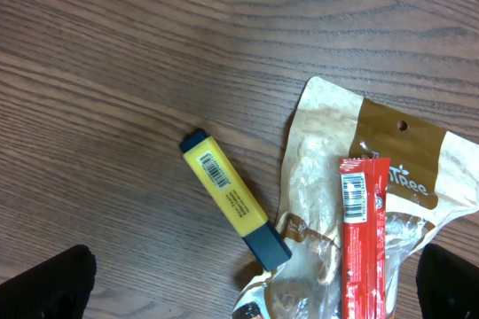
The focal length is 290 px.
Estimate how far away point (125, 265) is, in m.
0.238
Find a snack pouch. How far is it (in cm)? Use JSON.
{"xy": [345, 127], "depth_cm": 20.2}
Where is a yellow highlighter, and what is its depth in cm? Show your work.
Pixel: (207, 159)
Edge pixels: (190, 135), (280, 264)
Span in pixels = √((280 - 190)² + (264 - 135)²) = 157 px
True span ≈ 11.6 cm
Distance from the camera = focal length × true span / span in pixels = 290 × 11.6 / 157 = 21.4 cm
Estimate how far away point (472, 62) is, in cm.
21.0
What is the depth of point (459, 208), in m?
0.205
